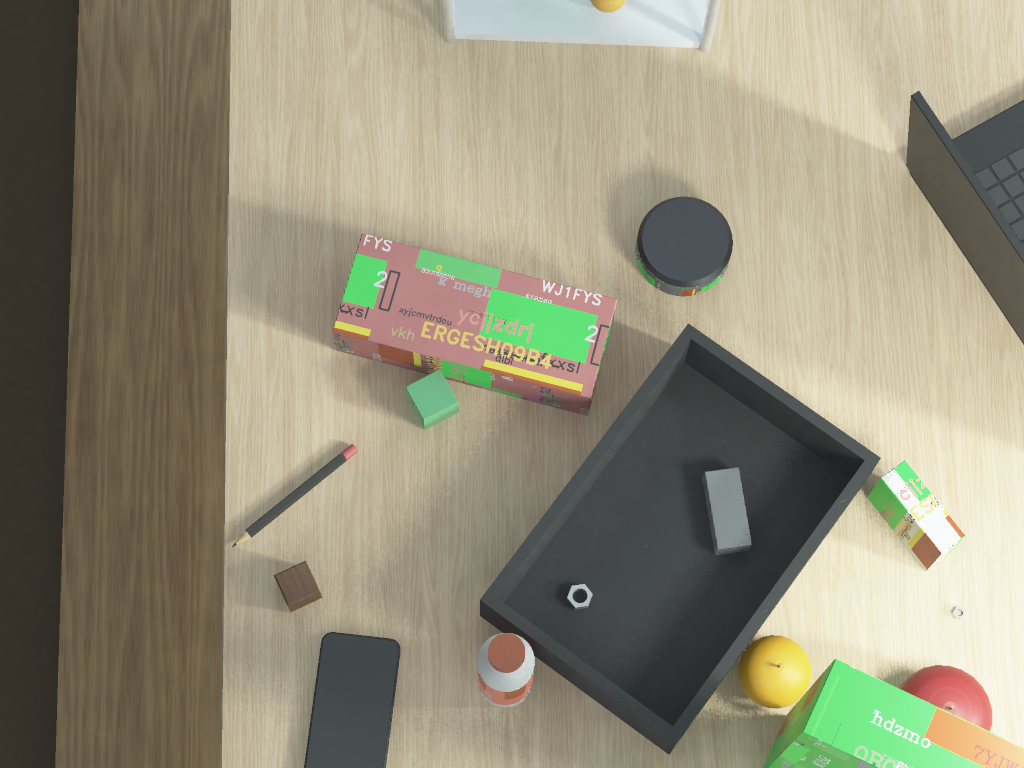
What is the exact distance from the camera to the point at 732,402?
2.10 metres

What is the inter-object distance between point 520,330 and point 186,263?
86.2cm

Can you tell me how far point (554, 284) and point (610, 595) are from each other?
274 mm

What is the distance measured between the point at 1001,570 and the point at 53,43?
4.204ft

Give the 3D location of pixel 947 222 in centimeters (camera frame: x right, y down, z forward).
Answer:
(38.9, -14.4, 212.6)

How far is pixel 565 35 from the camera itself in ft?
7.17

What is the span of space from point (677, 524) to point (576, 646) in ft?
0.46

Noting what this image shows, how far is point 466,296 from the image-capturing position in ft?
6.77

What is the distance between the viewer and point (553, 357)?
205.0 cm

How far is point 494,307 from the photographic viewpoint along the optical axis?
2.06 meters

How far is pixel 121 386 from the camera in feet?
9.10

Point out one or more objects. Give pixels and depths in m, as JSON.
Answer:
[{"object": "bottle", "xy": [505, 669], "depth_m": 1.887}, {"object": "cube", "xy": [298, 586], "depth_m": 2.023}]

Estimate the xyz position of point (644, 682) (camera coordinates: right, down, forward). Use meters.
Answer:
(0.113, 0.255, 2.031)

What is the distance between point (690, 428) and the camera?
2093mm

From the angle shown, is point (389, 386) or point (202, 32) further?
point (202, 32)

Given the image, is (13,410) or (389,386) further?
(13,410)

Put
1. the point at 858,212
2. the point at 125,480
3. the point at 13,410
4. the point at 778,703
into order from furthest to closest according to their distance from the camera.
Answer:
1. the point at 125,480
2. the point at 13,410
3. the point at 858,212
4. the point at 778,703

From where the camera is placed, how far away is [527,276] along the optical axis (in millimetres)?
2070
